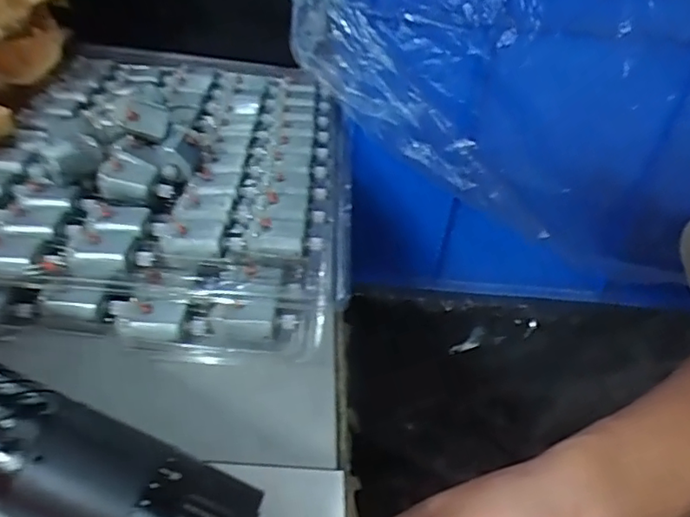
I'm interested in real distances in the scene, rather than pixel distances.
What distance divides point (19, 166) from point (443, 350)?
31.5 cm

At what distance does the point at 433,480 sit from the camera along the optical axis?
0.522 meters

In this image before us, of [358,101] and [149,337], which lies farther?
[358,101]

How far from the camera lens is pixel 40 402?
15.9cm

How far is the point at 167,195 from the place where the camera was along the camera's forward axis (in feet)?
0.910

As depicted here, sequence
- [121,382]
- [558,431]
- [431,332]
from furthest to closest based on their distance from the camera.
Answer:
1. [558,431]
2. [431,332]
3. [121,382]

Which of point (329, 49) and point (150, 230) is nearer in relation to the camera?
point (150, 230)

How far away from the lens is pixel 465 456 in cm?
51.7

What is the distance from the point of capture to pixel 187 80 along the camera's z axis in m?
0.388

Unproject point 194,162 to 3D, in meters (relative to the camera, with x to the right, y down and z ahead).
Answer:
(-0.076, -0.049, 0.293)

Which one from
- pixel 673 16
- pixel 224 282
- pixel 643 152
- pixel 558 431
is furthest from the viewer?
pixel 558 431

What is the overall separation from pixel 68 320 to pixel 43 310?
0.036 ft

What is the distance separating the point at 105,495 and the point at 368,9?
0.260 m

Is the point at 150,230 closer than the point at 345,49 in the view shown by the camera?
Yes

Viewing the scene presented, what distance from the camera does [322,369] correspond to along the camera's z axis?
24.0cm

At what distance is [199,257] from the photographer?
9.83 inches

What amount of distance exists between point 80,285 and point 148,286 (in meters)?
0.027

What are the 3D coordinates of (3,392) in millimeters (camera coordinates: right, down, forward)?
(-94, 37, 157)

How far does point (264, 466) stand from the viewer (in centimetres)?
20.2

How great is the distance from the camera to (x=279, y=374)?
23.5 cm

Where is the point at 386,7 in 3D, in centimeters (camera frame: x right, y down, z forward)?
(2.1, -13.0, 30.4)

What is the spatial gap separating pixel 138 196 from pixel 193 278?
5.5 cm

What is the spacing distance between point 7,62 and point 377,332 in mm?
301
